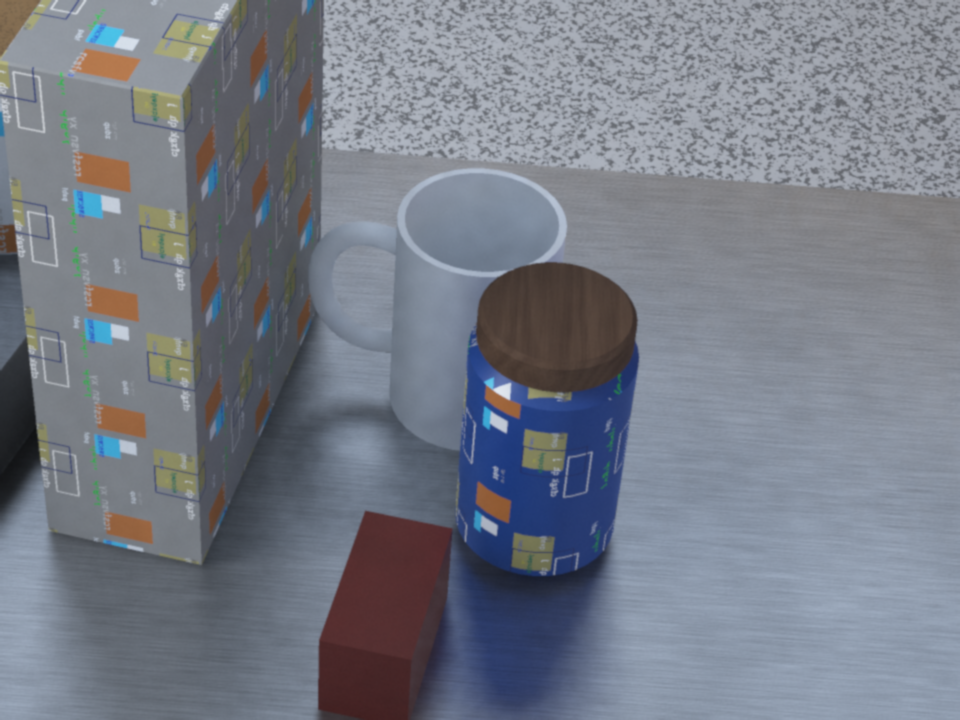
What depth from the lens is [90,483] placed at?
0.830 m

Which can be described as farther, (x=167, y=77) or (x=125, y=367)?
(x=125, y=367)

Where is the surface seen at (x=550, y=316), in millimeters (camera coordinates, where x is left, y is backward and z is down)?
(-26, -792, -16)

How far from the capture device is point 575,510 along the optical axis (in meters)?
0.824

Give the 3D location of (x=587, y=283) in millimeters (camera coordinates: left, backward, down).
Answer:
(-40, -806, -28)

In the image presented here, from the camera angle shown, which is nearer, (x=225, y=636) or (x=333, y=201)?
(x=225, y=636)

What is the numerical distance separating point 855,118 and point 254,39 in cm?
141.4

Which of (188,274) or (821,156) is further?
(821,156)

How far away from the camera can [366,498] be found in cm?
87.9

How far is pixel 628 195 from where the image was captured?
1032mm

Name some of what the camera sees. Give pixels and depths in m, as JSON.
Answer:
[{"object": "mug", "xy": [436, 292], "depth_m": 0.848}, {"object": "block", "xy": [384, 618], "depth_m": 0.782}]

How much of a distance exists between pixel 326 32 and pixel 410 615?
1.438 m

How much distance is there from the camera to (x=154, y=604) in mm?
832

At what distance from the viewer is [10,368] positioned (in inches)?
34.88

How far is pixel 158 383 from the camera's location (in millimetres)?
784

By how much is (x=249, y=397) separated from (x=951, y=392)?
306mm

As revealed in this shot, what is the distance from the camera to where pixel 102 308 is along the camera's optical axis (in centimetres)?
76.6

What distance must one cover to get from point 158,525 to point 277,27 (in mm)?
196
